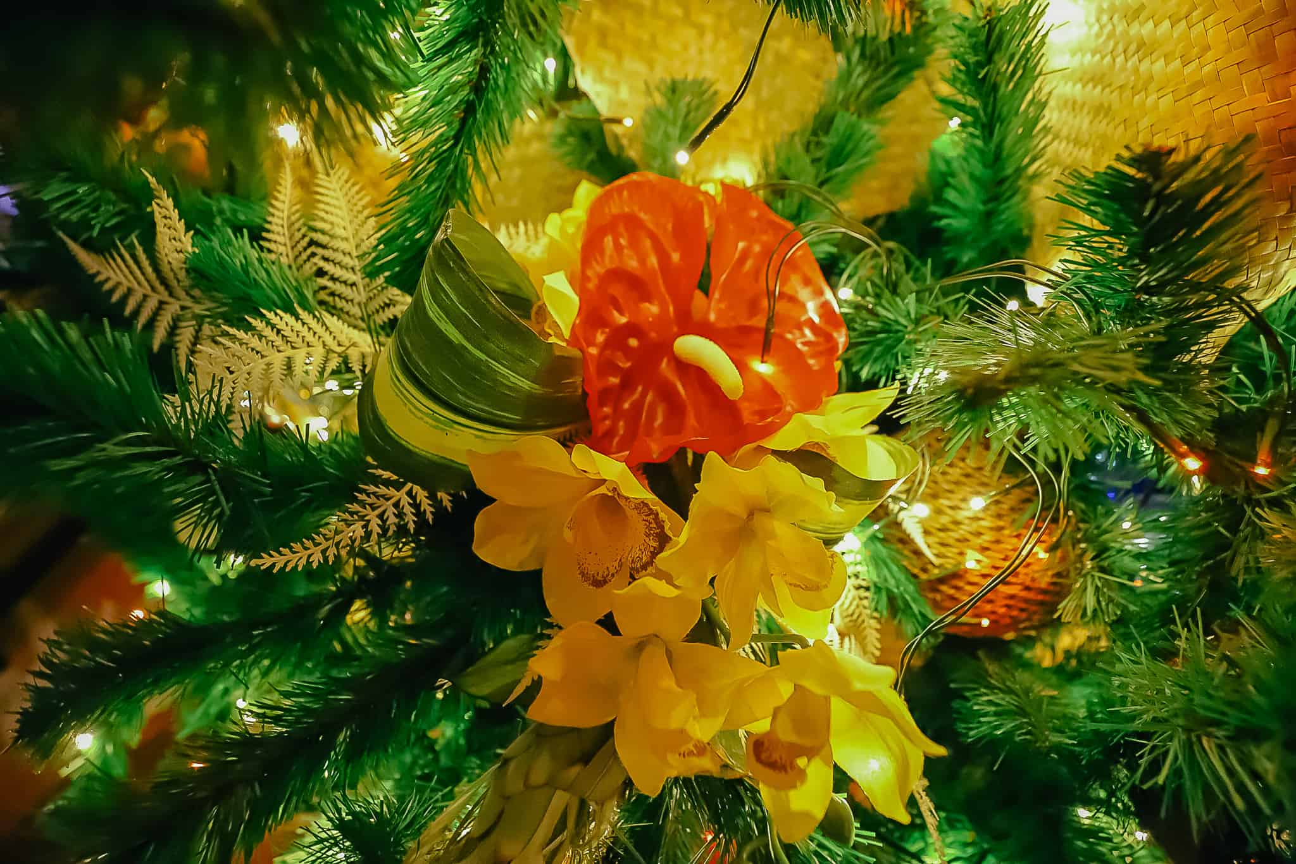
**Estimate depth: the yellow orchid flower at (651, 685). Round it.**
Around 11in

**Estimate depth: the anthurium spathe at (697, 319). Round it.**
Around 15in

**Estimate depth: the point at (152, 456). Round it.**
Around 14in

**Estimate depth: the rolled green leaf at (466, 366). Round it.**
Around 13in

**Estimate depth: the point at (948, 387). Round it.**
Around 14in

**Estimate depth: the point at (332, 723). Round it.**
Around 15in

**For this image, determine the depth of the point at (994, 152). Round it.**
Around 20in

